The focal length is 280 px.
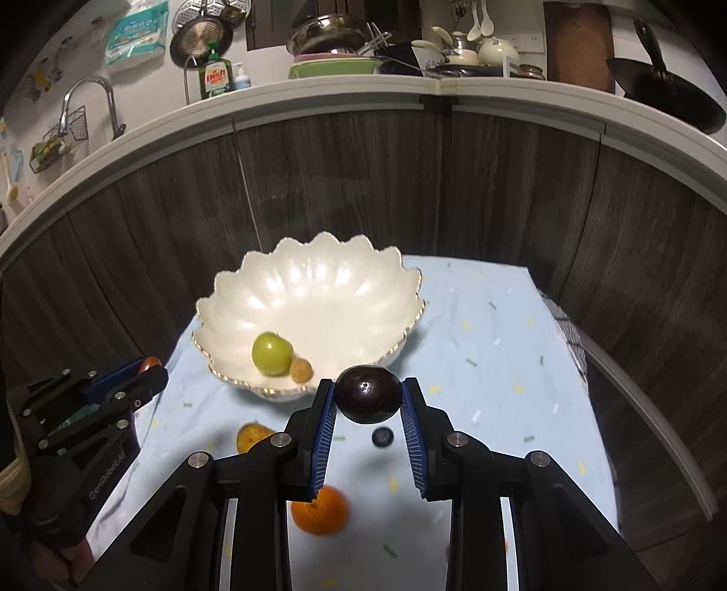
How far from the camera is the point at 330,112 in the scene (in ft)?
1.401

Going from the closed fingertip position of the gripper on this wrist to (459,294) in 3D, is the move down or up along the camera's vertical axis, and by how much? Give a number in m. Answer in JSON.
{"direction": "up", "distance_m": 0.065}

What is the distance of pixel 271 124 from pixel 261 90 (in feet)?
0.239

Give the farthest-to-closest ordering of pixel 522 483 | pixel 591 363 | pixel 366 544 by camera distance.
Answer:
pixel 591 363 > pixel 366 544 > pixel 522 483

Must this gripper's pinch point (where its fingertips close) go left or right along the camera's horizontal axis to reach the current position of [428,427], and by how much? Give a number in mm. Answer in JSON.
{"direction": "right", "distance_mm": 18}

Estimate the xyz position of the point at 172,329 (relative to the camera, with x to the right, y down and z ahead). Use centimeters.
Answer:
(-46.2, 3.8, 54.5)

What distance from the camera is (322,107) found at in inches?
16.38

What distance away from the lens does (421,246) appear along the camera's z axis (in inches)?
28.36

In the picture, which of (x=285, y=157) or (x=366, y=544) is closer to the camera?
(x=366, y=544)

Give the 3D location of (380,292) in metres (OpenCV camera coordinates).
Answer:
(0.018, -0.030, 0.387)

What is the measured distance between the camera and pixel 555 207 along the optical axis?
1.183 ft

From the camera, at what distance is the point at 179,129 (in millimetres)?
315

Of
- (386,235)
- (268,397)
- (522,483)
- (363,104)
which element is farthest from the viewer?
(386,235)

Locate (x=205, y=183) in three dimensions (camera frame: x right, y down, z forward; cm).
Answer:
(-29.8, -23.8, 41.0)

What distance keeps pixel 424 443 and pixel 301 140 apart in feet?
1.757

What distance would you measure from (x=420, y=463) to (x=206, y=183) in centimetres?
54.0

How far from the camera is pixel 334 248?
1.383ft

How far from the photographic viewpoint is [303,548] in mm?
169

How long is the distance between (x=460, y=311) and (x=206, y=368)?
1.165 ft

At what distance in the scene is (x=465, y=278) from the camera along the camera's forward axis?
1.415 feet

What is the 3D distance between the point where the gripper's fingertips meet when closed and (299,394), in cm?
12.8

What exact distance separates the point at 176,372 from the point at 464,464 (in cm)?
38.0

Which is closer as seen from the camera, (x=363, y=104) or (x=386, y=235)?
(x=363, y=104)

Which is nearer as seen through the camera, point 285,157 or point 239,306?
point 239,306

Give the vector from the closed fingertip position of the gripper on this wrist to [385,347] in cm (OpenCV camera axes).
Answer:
(1.8, 0.1, 18.1)

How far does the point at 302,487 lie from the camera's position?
2.37 inches

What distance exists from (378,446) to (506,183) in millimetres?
485
